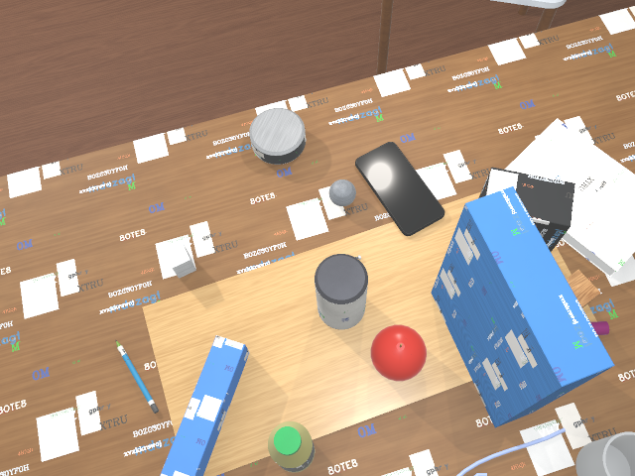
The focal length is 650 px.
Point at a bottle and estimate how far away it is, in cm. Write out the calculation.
Pixel: (291, 446)
Endpoints: (276, 462), (307, 431)
Apparent size = √((307 − 276)² + (462 − 431)²) = 44 px
Actual size ≈ 4.8 cm
Depth = focal length × actual size / apparent size = 650 × 4.8 / 44 = 70.9 cm
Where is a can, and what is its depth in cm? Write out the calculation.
Pixel: (341, 291)
Endpoints: (316, 292), (366, 292)
Apparent size = 366 − 316 = 50 px
Actual size ≈ 6.1 cm
Depth = focal length × actual size / apparent size = 650 × 6.1 / 50 = 79.3 cm
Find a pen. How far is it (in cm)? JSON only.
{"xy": [137, 378], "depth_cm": 87.3}
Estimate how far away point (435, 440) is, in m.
0.835
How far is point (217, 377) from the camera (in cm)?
82.9
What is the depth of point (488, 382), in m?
0.793
